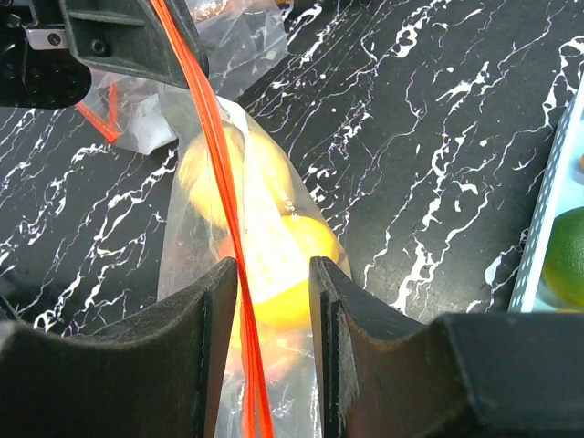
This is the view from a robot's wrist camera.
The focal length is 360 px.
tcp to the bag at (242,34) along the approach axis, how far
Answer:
31.3 centimetres
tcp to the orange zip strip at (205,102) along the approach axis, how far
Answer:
4.9 centimetres
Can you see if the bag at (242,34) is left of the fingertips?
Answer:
Yes
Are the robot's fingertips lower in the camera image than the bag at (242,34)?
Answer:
Yes
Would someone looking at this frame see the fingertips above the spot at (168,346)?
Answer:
Yes
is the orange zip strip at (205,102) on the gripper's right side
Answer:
No
